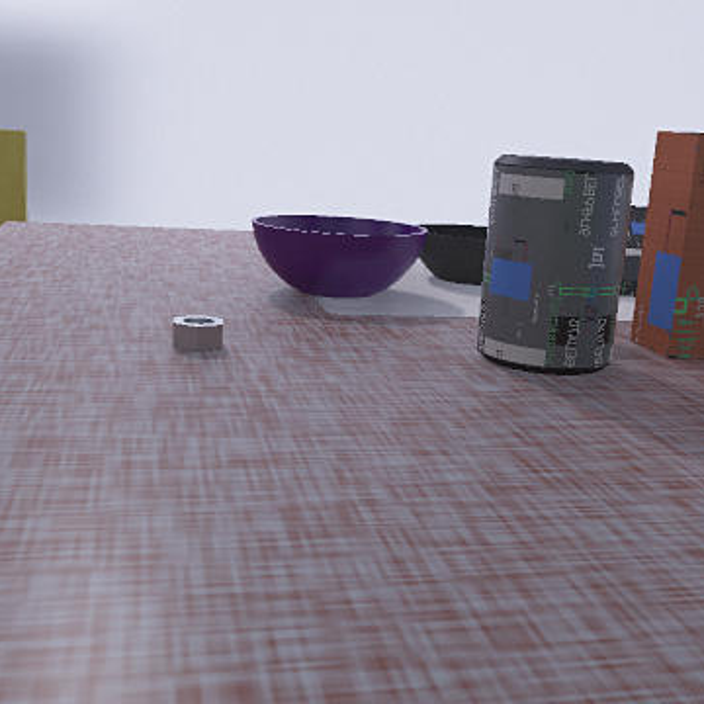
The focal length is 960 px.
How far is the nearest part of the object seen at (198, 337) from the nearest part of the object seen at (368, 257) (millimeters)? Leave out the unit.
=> 136
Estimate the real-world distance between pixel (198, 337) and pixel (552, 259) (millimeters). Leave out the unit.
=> 186
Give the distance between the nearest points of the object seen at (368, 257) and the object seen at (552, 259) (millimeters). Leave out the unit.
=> 116
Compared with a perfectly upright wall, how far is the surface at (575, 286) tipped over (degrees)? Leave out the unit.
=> 0
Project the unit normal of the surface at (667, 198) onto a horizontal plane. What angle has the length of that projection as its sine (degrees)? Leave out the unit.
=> 90
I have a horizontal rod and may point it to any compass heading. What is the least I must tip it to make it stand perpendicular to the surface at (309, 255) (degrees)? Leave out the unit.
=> 23
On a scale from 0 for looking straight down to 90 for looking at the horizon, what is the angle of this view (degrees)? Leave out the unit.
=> 77
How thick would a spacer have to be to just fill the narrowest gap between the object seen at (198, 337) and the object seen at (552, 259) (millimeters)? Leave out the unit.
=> 139
